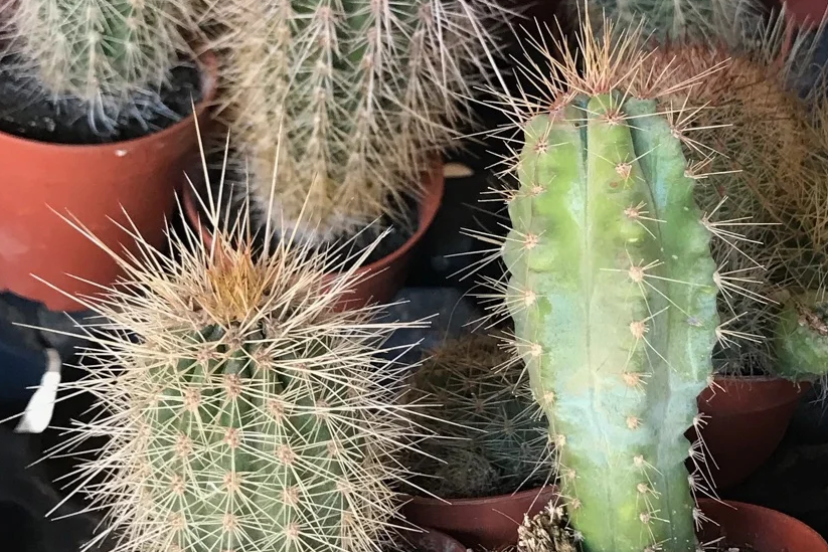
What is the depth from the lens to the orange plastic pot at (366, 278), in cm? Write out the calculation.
Edge pixels: (187, 215), (443, 197)
Physical size parallel to the image plane ≈ 6.1 cm
Apparent size = √((443 - 187)² + (215 - 197)²) = 257 px
Focal length ≈ 1840 px
Distance = focal length × physical size / apparent size = 1840 × 6.1 / 257 = 43.7 cm
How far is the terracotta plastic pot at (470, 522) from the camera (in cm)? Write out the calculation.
Edge pixels: (404, 506), (555, 494)
Physical size parallel to the image plane ≈ 3.1 cm
Apparent size = √((555 - 404)² + (506 - 494)²) = 151 px
Distance = focal length × physical size / apparent size = 1840 × 3.1 / 151 = 37.8 cm
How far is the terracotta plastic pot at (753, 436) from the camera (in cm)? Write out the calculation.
Edge pixels: (721, 376), (721, 491)
Physical size parallel to the image plane ≈ 2.5 cm
Apparent size = 491 - 376 = 115 px
Distance = focal length × physical size / apparent size = 1840 × 2.5 / 115 = 40.0 cm
